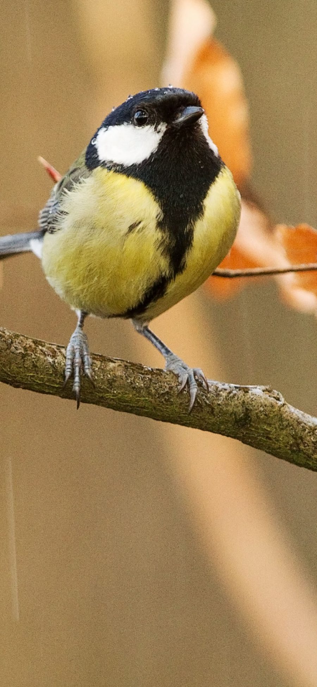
<question>Give the depth of the orange leaf at (222, 104) relative to the camera. Tell me briefly.</question>
<answer>The orange leaf at (222, 104) sits about 325 mm away.</answer>
<question>Give the depth of the spot at pixel (266, 283) relative to the camera. Tell me briefly.</question>
<answer>The spot at pixel (266, 283) sits about 352 mm away.</answer>
<question>Give the depth of the spot at pixel (156, 38) relative to the camera. Tell me briefly.</question>
<answer>The spot at pixel (156, 38) sits about 340 mm away.</answer>
<question>Give the depth of the spot at pixel (92, 451) relative to the camera. Tell me briefly.</question>
<answer>The spot at pixel (92, 451) sits about 354 mm away.</answer>
